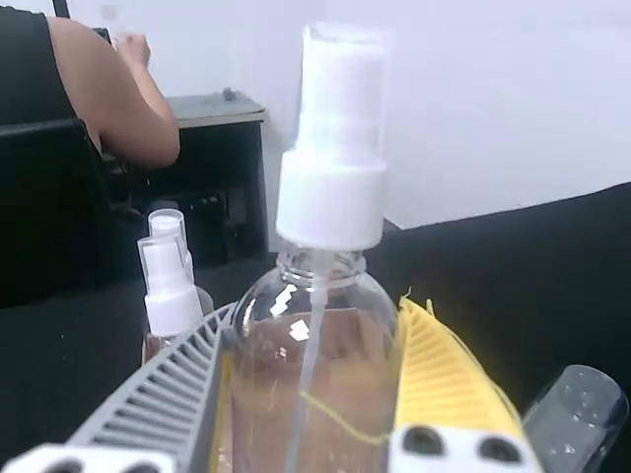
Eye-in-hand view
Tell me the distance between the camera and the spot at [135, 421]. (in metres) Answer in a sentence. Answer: The spot at [135, 421] appears at a camera distance of 0.082 m.
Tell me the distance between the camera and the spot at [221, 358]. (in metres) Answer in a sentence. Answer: The spot at [221, 358] appears at a camera distance of 0.106 m.
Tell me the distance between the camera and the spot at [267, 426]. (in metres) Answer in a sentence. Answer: The spot at [267, 426] appears at a camera distance of 0.104 m.
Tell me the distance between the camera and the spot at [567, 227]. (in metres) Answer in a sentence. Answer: The spot at [567, 227] appears at a camera distance of 0.553 m.
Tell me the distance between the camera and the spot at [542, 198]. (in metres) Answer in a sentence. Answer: The spot at [542, 198] appears at a camera distance of 0.778 m.
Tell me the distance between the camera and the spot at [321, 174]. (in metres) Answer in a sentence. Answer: The spot at [321, 174] appears at a camera distance of 0.092 m.
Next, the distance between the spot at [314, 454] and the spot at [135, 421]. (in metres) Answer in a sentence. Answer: The straight-line distance between the spot at [314, 454] and the spot at [135, 421] is 0.042 m.
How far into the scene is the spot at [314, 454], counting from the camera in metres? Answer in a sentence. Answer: The distance between the lens and the spot at [314, 454] is 0.102 m.
